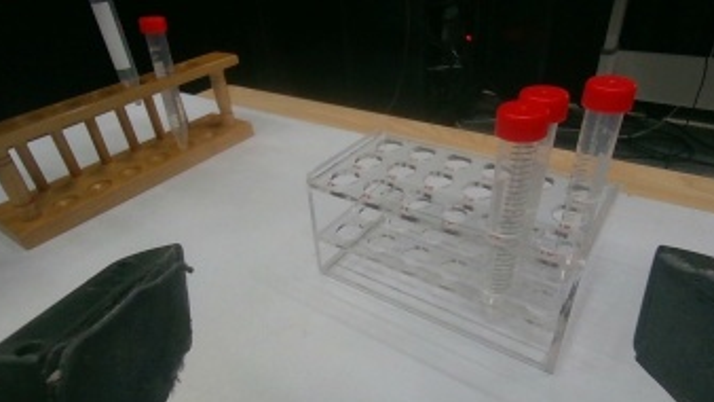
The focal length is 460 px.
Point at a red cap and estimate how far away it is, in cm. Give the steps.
Pixel: (609, 92)
Opposite edges: (585, 89), (635, 98)
Size in pixels = sqrt((635 - 585)^2 + (98 - 89)^2) = 51 px
Physical size ≈ 2.1 cm
Depth = focal length * physical size / size in pixels = 460 * 2.1 / 51 = 18.9 cm
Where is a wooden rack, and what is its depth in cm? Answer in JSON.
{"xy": [47, 210], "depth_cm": 37.0}
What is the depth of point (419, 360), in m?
0.244
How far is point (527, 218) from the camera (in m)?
0.209
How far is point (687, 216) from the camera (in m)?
0.331
